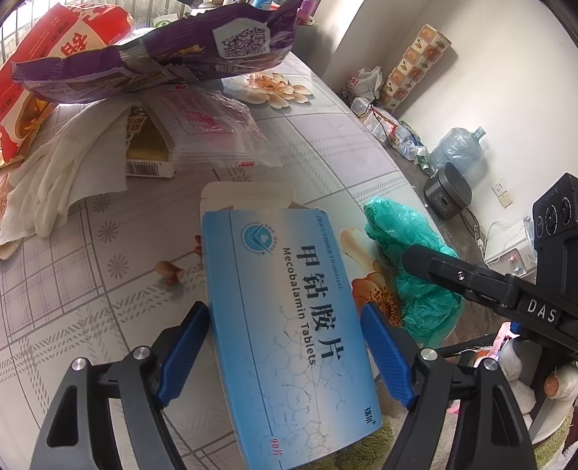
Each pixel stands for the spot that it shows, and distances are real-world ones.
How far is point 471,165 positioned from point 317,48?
1.118m

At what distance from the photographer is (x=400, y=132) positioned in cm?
120.3

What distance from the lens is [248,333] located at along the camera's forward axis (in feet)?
0.304

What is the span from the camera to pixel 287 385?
0.280 feet

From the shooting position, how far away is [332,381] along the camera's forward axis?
9.1 centimetres

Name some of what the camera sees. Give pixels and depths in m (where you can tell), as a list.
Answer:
- blue tablet box (281,306): 0.102 m
- clear wrapper (208,132)
- cooker (448,194): 0.966 m
- water jug (459,148)
- red snack bag (20,88)
- purple snack bag (158,59)

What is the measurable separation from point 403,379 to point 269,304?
0.064 metres

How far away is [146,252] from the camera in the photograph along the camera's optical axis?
12.1cm

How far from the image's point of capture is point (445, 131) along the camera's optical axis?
1.239 metres

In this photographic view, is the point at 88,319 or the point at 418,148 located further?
the point at 418,148

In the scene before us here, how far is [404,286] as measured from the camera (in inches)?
5.58

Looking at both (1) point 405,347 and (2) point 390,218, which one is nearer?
(1) point 405,347

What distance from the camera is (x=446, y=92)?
1.091 meters

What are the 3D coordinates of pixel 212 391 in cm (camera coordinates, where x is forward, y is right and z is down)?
(9.9, -3.9, 8.0)

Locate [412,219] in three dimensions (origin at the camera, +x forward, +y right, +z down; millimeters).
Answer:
(137, 79, -10)

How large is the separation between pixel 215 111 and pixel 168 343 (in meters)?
0.150

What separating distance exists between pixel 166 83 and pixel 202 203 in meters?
0.124

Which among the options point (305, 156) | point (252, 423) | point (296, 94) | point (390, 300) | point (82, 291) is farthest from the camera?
point (296, 94)
